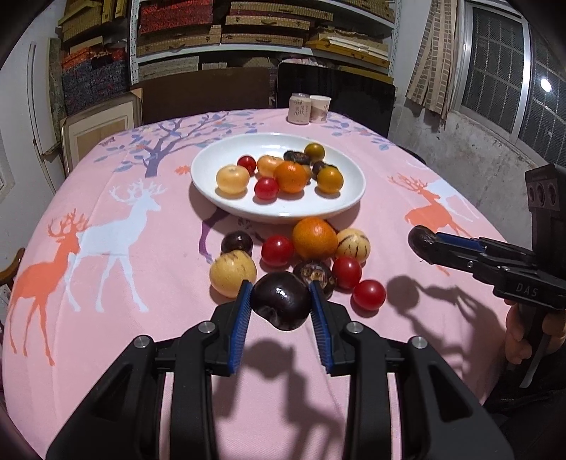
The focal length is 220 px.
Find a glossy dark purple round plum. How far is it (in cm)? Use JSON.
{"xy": [281, 301], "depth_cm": 10.3}
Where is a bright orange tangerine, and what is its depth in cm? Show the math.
Location: (314, 238)
Opposite edges: (291, 238), (337, 238)
Size in the image = 337 - 291 = 46 px
Physical size ~ 4.5 cm
Depth = focal length * physical size / size in the image = 220 * 4.5 / 46 = 21.5 cm
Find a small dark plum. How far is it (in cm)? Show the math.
Location: (237, 243)
Opposite edges: (221, 241), (252, 244)
Size in the image = sqrt((252 - 221)**2 + (244 - 241)**2) = 31 px
Physical size ~ 3.1 cm
Depth = focal length * physical size / size in the image = 220 * 3.1 / 31 = 22.0 cm
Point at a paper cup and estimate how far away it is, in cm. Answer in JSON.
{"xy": [320, 108], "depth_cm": 57.0}
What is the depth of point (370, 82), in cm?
122.7
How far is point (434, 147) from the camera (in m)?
1.233
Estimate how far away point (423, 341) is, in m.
0.062
